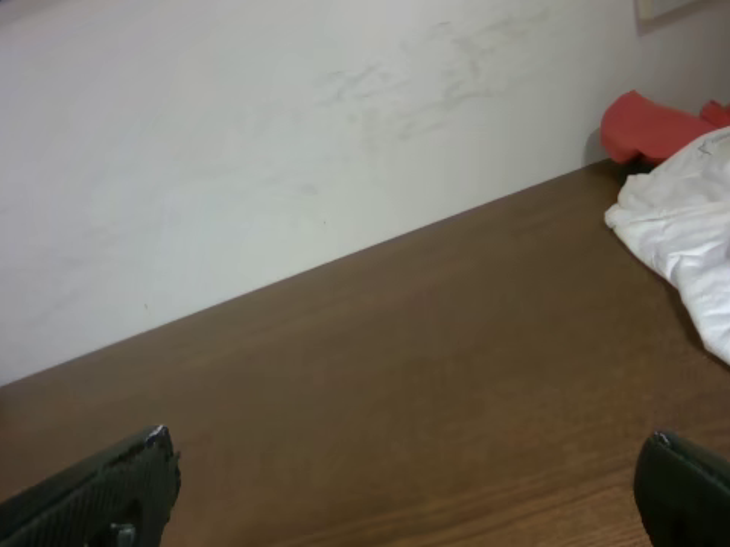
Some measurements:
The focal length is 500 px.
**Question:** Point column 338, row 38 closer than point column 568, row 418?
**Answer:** No.

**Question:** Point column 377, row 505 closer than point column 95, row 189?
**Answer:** Yes.

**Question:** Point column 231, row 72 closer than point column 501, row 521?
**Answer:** No.

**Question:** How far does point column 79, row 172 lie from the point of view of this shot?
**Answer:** About 597 mm.

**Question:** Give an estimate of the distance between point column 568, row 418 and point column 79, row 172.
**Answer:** About 583 mm.

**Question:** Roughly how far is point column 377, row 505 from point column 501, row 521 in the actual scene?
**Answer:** About 77 mm.

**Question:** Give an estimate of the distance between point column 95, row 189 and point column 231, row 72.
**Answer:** About 217 mm.

